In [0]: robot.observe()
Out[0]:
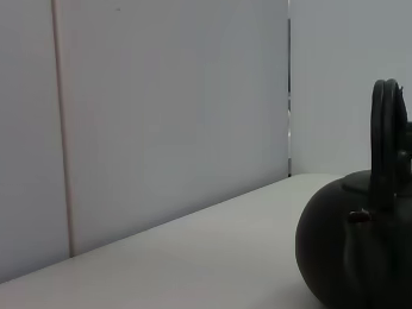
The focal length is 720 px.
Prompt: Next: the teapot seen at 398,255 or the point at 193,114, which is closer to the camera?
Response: The teapot seen at 398,255 sits closer.

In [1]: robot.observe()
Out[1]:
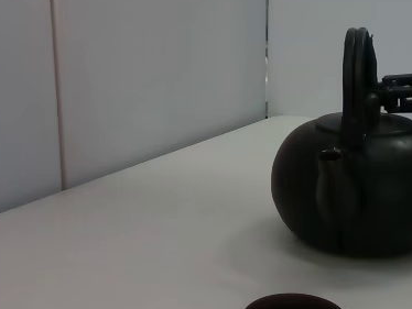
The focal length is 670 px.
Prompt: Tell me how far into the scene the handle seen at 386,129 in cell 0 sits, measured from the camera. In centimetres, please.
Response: That's 43.2 centimetres.

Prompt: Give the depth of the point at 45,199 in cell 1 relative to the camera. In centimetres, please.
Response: Looks like 60.7 centimetres.

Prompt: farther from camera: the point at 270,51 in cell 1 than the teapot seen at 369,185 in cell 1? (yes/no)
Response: yes

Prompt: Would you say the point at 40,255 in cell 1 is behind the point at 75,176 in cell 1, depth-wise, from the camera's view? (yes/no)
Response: no

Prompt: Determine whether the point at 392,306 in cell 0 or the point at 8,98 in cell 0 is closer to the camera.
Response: The point at 392,306 in cell 0, I think.

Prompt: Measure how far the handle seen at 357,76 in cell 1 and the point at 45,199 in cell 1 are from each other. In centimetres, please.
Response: approx 31.2 centimetres

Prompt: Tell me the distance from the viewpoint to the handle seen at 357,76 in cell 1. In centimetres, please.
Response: Roughly 42.9 centimetres from the viewpoint.

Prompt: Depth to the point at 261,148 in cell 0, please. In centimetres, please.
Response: The camera is 88.8 centimetres from the point at 261,148 in cell 0.

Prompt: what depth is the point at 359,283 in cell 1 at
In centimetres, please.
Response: I'd estimate 42.4 centimetres.

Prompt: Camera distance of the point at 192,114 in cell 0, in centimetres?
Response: Roughly 76.5 centimetres.

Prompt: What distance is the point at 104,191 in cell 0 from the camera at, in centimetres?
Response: 66.3 centimetres from the camera.

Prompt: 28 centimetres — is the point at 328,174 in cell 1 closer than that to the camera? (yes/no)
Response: no

